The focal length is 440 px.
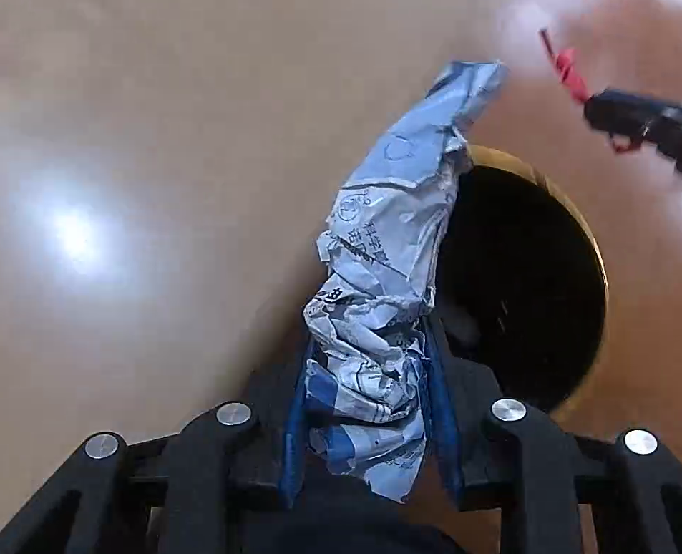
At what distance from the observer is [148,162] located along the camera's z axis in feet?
0.414

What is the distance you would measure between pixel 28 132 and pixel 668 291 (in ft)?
3.078

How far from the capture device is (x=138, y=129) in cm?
12.9

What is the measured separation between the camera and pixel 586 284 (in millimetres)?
372

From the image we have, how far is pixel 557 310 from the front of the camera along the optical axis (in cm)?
41.9

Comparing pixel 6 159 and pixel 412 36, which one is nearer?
pixel 6 159

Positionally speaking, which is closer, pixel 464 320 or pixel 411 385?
pixel 411 385

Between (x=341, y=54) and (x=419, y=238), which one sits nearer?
(x=419, y=238)

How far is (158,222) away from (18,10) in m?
0.149

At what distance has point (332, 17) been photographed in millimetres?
152

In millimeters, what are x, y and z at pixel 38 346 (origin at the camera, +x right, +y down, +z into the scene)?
(-89, 23, 106)

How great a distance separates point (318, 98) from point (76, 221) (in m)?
0.089

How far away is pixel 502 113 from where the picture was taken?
2.420ft

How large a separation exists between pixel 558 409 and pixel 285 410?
1.127 ft

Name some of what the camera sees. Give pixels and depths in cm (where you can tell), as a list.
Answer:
- ribbon [567,74]
- round wooden table [112,79]: 13.3 cm

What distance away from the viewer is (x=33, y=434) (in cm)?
9.9

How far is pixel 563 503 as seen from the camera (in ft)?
0.174

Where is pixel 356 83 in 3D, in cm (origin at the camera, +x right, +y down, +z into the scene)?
(0.5, -6.7, 14.3)
